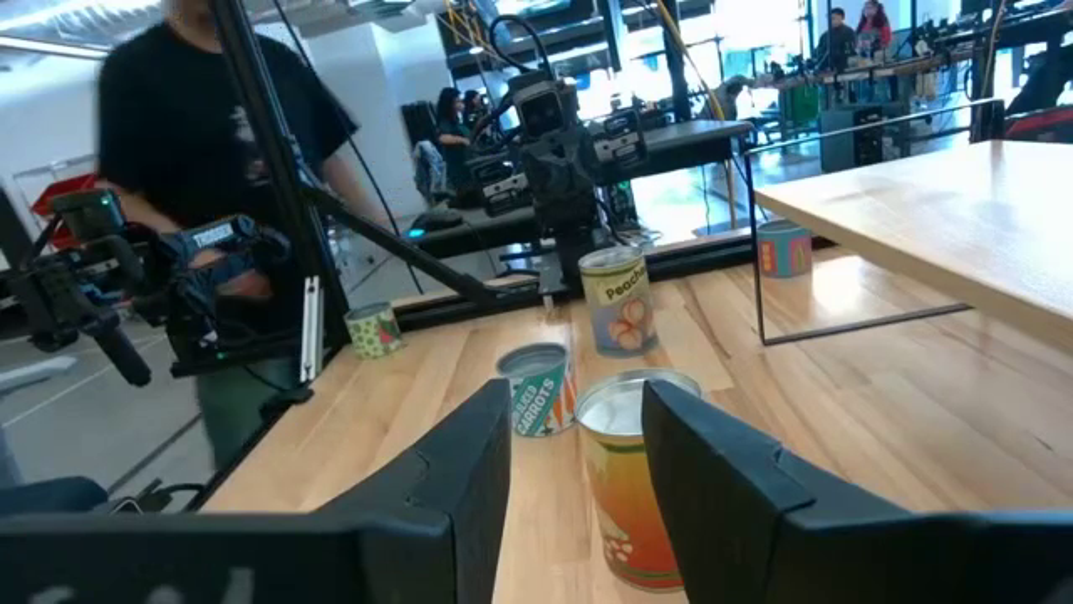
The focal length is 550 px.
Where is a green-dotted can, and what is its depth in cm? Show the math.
Position in the image: (371, 319)
Edge pixels: (366, 305), (381, 357)
Span in the image = √((381 - 366)² + (357 - 305)²) = 54 px
True span ≈ 7.2 cm
Depth = focal length · true span / span in the image = 550 · 7.2 / 54 = 73.3 cm
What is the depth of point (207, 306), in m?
0.80
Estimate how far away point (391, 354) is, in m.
0.71
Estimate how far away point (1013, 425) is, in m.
0.34
